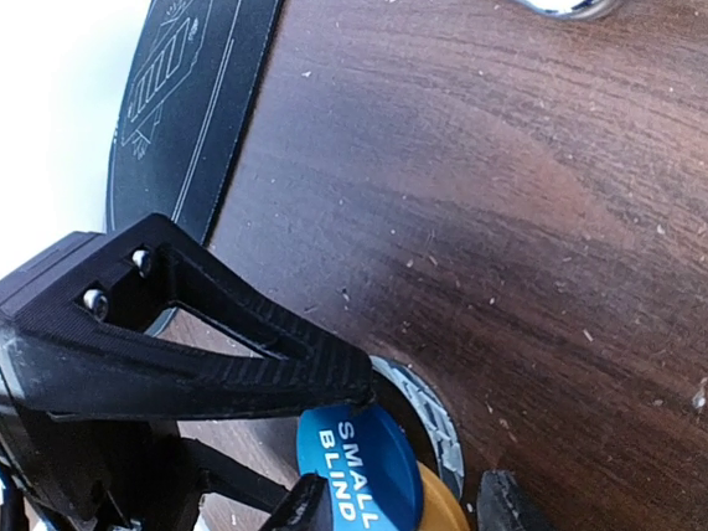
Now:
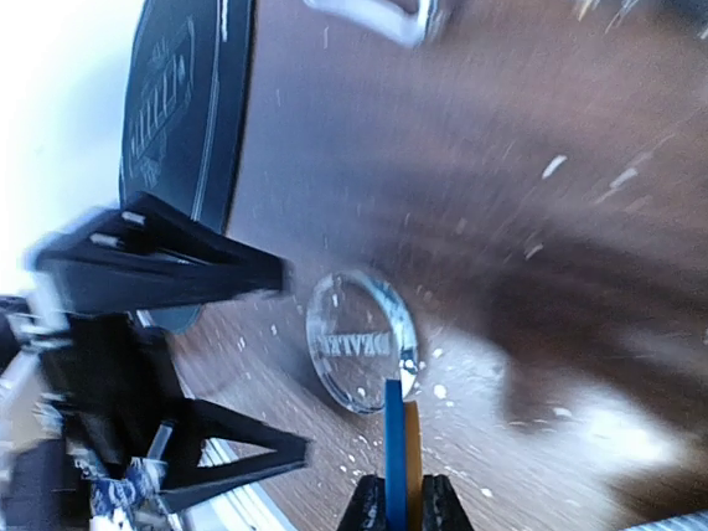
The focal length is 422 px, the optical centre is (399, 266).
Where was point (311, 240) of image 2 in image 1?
[324, 287]
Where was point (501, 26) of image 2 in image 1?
[699, 39]
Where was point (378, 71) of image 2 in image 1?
[476, 61]
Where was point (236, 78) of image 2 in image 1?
[255, 45]
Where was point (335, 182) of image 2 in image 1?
[375, 215]
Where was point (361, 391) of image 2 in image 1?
hidden
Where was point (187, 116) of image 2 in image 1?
[190, 85]
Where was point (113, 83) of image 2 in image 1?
[123, 40]
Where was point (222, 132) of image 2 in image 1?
[226, 111]
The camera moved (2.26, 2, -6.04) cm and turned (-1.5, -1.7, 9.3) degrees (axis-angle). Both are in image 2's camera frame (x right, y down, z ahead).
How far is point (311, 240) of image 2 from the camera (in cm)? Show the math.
Same point in image 1: (324, 287)
Lens distortion: small
Without the rotation = (324, 287) rotated by (1.5, 1.7, -9.3) degrees = (340, 287)
Shift in y = 287 - 240 = 47 px
Pixels from centre = 287 - 266 = 21 px
Depth = (focal length * move down - pixels from centre * move ahead) / shift = (422 * 2 - 21 * (-6.04)) / 47 = (844 - (-126.84)) / 47 = 970.84 / 47 = 20.7 cm
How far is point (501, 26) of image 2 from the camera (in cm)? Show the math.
Same point in image 1: (699, 39)
Lens distortion: too large to triangulate
Depth: about 12.1 cm
